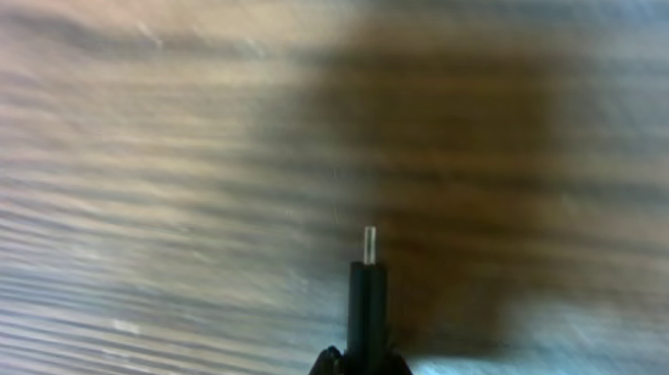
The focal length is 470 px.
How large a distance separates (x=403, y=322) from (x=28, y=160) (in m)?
0.106

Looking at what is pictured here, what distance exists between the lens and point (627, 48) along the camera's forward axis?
0.077 meters

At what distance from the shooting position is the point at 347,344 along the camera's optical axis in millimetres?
110

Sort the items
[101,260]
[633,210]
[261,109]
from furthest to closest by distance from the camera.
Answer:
[101,260]
[261,109]
[633,210]

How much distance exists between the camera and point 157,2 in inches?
4.14

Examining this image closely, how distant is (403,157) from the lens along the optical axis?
0.310 feet

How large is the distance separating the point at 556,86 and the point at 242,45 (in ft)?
0.207

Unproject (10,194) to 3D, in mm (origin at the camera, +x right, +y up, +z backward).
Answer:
(-88, -2, -134)

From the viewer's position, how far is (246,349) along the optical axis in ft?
0.395

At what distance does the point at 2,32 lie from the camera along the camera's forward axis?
122 millimetres

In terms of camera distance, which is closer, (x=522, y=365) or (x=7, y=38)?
(x=522, y=365)

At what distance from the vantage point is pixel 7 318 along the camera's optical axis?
14.8 centimetres

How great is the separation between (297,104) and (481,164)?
0.040 meters

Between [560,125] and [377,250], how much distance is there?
45mm

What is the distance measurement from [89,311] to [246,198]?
0.210ft

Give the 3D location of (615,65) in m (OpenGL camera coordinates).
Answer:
(0.049, 0.021, -0.078)

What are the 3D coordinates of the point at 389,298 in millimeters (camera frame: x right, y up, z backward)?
(12, -25, -103)

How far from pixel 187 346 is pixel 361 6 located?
9.7 cm

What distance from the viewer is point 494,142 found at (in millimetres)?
88

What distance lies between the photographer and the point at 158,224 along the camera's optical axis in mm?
120

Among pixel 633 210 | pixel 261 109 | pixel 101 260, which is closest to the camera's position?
pixel 633 210

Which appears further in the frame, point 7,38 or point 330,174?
point 7,38

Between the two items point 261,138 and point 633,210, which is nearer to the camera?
point 633,210
